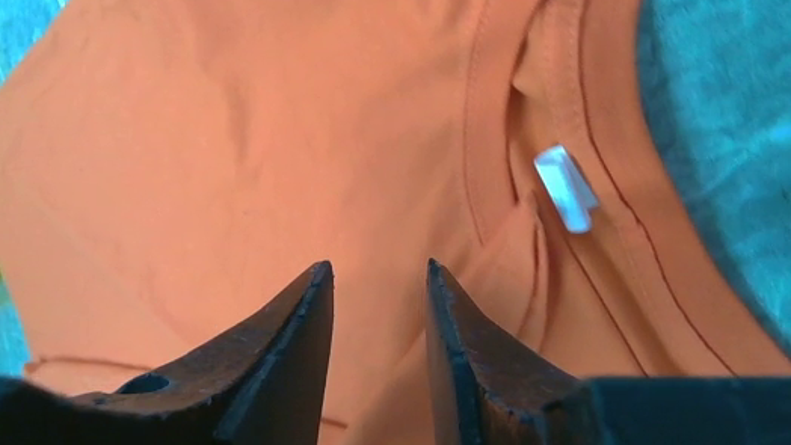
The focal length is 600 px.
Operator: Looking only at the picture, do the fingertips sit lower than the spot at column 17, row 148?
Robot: Yes.
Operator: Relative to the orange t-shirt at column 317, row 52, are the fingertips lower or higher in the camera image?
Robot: Lower.
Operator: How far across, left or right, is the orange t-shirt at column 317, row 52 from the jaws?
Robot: Left: 3.2 centimeters.
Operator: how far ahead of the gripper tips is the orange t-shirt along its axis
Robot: 14.0 centimeters.
